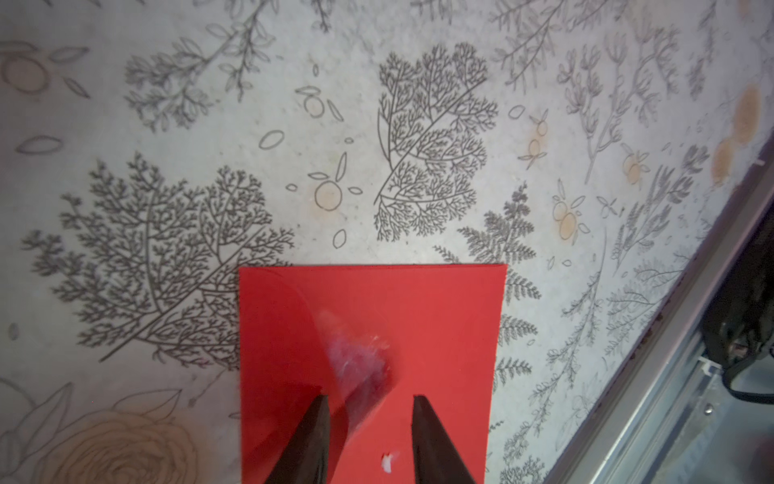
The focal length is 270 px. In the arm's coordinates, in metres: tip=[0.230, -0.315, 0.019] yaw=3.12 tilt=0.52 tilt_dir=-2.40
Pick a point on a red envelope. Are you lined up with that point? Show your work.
Red envelope: at (440, 318)
Spot straight below the gripper: (371, 393)
Offset right in the image ~ 0.031 m
Offset up in the image ~ 0.023 m
Image right, in the arm's axes = (cos(yaw), sin(yaw)) = (cos(3.12), sin(3.12)) = (-1.000, 0.022)
Image up, in the arm's axes = (-sin(yaw), cos(yaw)) = (-0.022, -1.000)
Move = offset right * image right + offset up * image up = 0.031 * (-1.000, 0.022) + 0.023 * (-0.022, -1.000) = (-0.032, -0.022) m
Goal = tip + move = (0.230, -0.315) + (-0.032, -0.022) = (0.198, -0.337) m
Distance to move = sqrt((-0.032)**2 + (-0.022)**2) = 0.039 m
Lined up (within 0.02 m)? 0.039 >= 0.02, so no
